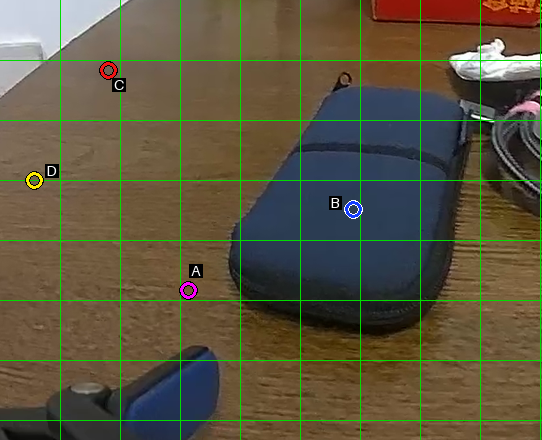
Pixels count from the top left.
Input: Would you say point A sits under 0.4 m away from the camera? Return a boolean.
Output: true
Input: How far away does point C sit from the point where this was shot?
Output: 0.401 m
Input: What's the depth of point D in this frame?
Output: 0.289 m
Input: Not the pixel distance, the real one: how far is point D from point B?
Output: 0.171 m
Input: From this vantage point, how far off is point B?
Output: 0.204 m
